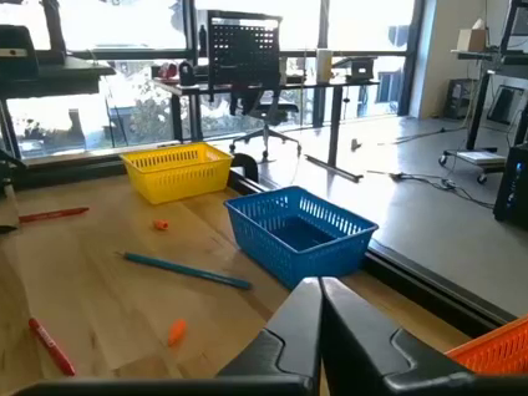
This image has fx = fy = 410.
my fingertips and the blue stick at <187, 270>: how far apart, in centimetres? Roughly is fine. 35 cm
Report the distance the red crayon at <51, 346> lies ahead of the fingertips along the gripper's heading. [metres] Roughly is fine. 0.17 m
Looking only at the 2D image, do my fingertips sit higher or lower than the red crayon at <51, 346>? higher
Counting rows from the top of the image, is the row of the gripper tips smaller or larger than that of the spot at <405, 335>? smaller
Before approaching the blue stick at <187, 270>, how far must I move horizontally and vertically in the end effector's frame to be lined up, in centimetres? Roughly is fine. left 12 cm, down 14 cm
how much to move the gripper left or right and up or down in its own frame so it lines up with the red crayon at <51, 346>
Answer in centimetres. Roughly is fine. left 20 cm, down 15 cm
